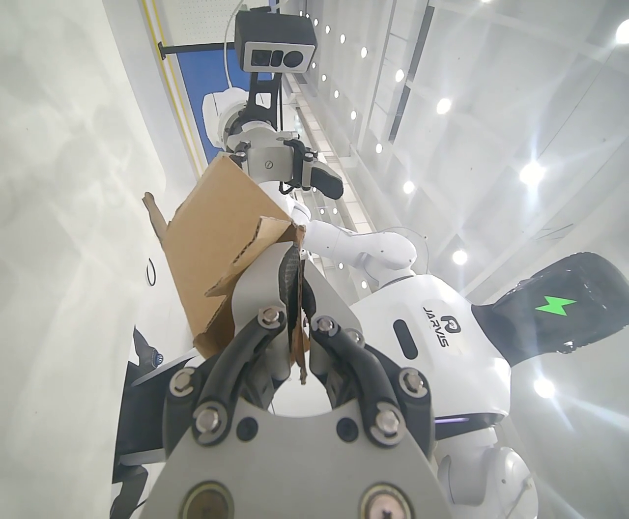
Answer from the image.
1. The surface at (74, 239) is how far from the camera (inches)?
About 10.4 inches
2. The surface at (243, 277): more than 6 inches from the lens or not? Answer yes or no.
No
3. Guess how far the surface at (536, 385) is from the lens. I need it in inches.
About 122.1 inches
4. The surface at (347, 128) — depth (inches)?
About 248.5 inches
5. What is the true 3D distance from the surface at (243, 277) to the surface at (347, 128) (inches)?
About 288.8 inches
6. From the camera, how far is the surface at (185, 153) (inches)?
About 107.3 inches
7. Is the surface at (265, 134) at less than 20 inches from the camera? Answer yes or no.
Yes
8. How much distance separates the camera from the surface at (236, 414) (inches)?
About 2.4 inches
